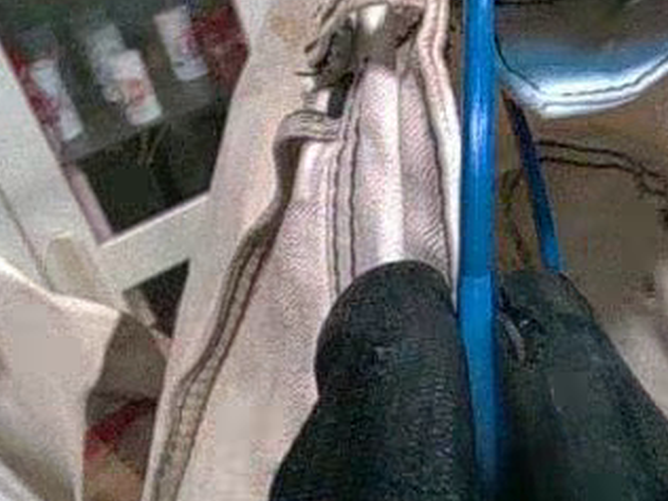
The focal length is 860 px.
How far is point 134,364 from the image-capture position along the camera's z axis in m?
0.38

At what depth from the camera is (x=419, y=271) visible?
88 mm

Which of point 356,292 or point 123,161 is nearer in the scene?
point 356,292

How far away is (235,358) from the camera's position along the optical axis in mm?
160

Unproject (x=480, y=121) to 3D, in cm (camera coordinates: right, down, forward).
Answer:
(1.5, -1.3, 8.8)

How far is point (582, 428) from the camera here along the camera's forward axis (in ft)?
0.22

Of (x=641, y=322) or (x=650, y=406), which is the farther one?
(x=641, y=322)

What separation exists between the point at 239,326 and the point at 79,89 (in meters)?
0.82

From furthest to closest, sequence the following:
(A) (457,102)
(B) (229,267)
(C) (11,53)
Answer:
(C) (11,53) > (B) (229,267) > (A) (457,102)

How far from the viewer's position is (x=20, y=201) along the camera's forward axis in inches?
34.10

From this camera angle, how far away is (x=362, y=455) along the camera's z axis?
0.07m

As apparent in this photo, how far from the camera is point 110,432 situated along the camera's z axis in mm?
396

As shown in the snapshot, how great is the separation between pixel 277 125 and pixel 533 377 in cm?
8.4

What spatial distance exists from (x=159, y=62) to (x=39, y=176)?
18.2 cm

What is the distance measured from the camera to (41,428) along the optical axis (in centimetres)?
39.7

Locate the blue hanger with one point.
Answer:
(480, 134)

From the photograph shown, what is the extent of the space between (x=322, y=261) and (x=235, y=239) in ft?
0.10

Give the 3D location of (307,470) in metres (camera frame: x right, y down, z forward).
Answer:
(-0.002, 0.017, 0.068)
